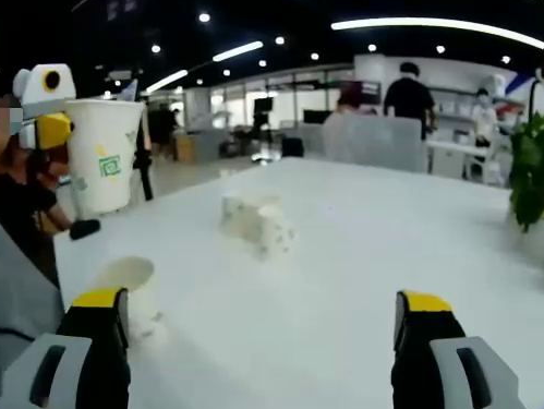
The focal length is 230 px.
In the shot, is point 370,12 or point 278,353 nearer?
point 278,353

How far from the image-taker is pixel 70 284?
10.70 inches

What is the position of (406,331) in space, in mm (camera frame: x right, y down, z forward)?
(58, 55, 77)

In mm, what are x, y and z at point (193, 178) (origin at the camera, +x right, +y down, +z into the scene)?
(-1416, -466, 3990)

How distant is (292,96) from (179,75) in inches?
114.33

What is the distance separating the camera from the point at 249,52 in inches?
184.66

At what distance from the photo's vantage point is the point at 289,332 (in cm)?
23.9

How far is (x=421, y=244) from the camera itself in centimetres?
38.5

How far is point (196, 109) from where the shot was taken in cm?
513.9

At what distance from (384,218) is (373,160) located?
2.132ft

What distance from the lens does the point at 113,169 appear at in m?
0.130

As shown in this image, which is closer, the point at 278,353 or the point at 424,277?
the point at 278,353

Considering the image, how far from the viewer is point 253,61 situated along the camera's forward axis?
4958 mm

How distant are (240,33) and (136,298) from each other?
464.5cm

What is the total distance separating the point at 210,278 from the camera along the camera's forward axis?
33.7cm

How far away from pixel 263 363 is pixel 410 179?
885 millimetres

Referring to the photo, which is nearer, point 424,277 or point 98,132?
point 98,132

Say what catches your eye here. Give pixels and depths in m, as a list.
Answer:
- tabletop (378, 242): 0.412 m
